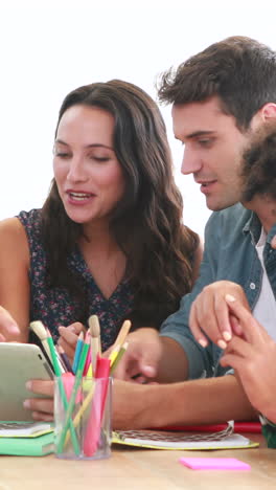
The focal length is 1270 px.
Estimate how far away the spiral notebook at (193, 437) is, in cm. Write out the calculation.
Opposite edges: (111, 443), (246, 436)
Physical size parallel to the image plane ≈ 18.2 cm
Size in the image = √((246 - 111)² + (443 - 436)²) = 135 px
Depth = focal length · physical size / size in the image = 1270 · 18.2 / 135 = 171.2 cm
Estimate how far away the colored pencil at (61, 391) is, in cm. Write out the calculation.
Opposite edges: (48, 332), (58, 454)
Physical size parallel to the image plane ≈ 15.7 cm
Size in the image = √((58 - 48)² + (454 - 332)²) = 122 px
Depth = focal length · physical size / size in the image = 1270 · 15.7 / 122 = 163.4 cm
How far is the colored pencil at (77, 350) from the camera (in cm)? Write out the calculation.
Opposite edges: (82, 332), (73, 373)
Physical size parallel to the image plane ≈ 5.5 cm
Size in the image = √((82 - 73)² + (373 - 332)²) = 42 px
Depth = focal length · physical size / size in the image = 1270 · 5.5 / 42 = 166.3 cm
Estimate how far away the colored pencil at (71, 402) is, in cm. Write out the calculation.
Opposite edges: (85, 336), (74, 453)
Physical size parallel to the image plane ≈ 14.9 cm
Size in the image = √((85 - 74)² + (453 - 336)²) = 118 px
Depth = focal length · physical size / size in the image = 1270 · 14.9 / 118 = 160.4 cm
